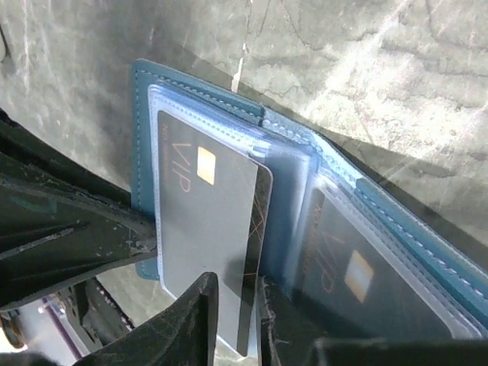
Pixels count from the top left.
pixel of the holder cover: (436, 257)
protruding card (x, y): (208, 214)
